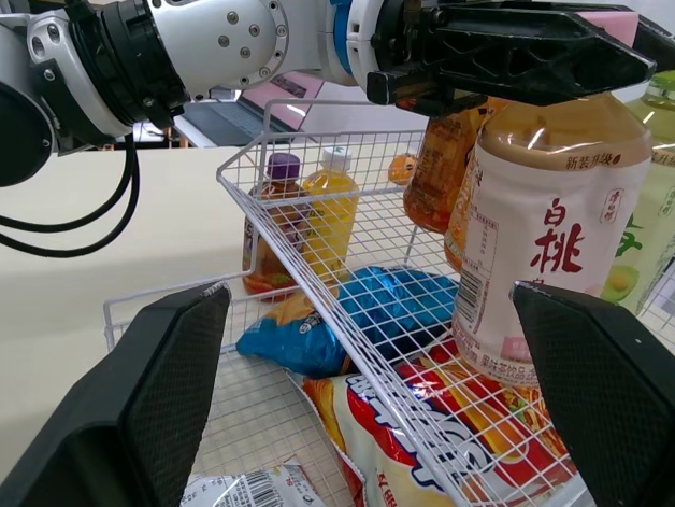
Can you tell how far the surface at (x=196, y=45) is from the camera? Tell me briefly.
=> I'd estimate 20.7 cm.
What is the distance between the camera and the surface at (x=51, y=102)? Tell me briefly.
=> I'd estimate 20.7 cm.
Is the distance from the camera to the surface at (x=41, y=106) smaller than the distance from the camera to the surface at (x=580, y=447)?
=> no
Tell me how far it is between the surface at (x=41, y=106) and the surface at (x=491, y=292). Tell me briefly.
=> Somewhere around 23.0 cm.
